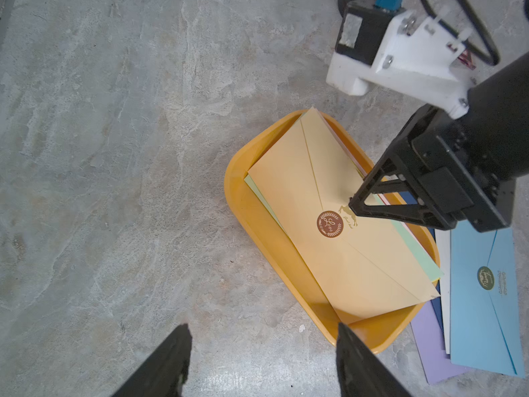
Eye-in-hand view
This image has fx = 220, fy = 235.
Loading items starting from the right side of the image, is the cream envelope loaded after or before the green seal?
After
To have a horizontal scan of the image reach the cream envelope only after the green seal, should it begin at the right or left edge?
Right
